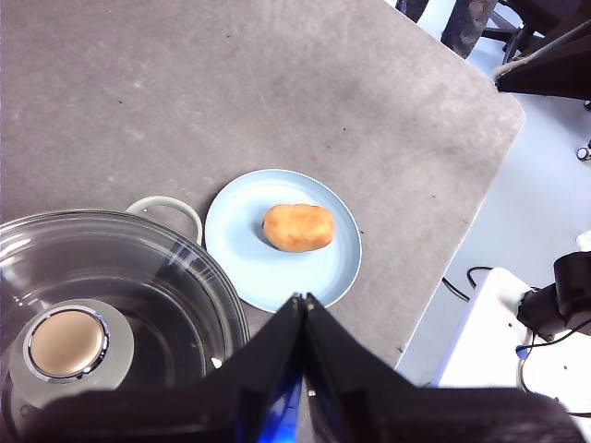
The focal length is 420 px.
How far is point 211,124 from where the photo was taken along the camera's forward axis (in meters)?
0.602

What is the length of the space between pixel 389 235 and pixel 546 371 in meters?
0.279

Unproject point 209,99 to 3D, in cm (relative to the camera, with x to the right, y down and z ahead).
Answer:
(-13.8, -18.2, 62.3)

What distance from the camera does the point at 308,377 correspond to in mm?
110

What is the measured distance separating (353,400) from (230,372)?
0.030 m

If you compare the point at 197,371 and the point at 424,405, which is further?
the point at 197,371

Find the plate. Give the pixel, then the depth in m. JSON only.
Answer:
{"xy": [250, 268], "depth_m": 0.513}

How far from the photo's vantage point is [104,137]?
1.781 ft

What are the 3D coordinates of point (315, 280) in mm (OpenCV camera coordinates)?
(16, 74, 531)

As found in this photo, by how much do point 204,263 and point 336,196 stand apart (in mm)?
265

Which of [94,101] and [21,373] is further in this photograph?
[94,101]

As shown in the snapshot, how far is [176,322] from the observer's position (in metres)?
0.382

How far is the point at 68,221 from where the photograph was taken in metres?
0.347

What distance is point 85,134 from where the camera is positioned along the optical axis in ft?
1.762

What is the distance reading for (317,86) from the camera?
70.1cm

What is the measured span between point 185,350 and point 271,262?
0.174m

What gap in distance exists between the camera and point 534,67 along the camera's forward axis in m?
0.251

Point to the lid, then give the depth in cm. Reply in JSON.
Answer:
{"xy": [102, 305], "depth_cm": 28.6}

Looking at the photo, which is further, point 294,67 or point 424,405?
point 294,67
